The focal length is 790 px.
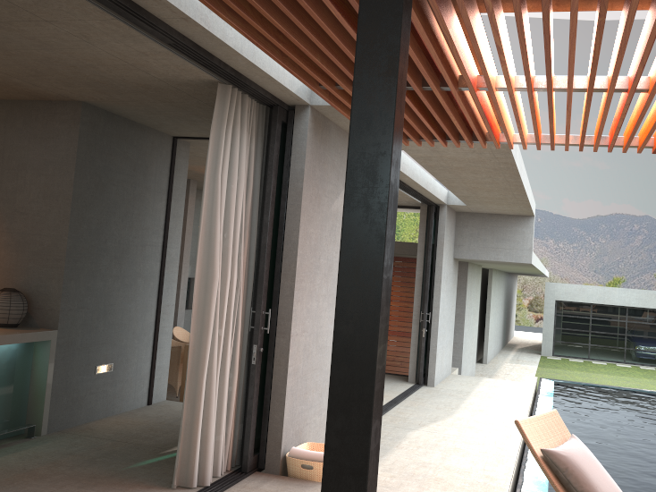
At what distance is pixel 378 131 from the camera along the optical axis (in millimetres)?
2104

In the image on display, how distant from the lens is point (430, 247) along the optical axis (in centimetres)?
1422

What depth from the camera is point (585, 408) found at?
13.3 m

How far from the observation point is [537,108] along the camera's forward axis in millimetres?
5449

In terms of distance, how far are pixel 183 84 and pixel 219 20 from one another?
57.0 inches

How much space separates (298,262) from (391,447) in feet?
11.5

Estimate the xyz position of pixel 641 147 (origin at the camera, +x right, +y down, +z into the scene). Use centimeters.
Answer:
(242, -76, 609)

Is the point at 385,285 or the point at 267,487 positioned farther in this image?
the point at 267,487

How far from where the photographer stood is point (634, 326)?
29.5 metres

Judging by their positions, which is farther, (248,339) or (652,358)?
(652,358)

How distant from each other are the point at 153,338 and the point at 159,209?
4.60 ft

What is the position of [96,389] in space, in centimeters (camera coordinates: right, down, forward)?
(-223, 137, 763)

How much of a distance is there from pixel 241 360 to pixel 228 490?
1.02 metres

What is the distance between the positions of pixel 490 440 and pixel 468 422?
3.62 feet

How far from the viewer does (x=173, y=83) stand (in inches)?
237

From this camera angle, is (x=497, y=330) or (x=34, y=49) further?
(x=497, y=330)

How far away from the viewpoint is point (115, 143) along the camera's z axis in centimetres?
761

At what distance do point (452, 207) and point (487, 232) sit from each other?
1048mm

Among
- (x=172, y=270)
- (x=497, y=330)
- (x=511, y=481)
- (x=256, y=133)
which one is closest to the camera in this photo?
(x=256, y=133)

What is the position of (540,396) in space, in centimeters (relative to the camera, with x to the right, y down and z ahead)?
(376, 266, 1421)

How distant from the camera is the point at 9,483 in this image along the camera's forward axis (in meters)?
5.46

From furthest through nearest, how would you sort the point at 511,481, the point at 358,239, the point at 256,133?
the point at 511,481
the point at 256,133
the point at 358,239

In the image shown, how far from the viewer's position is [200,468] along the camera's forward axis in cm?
578
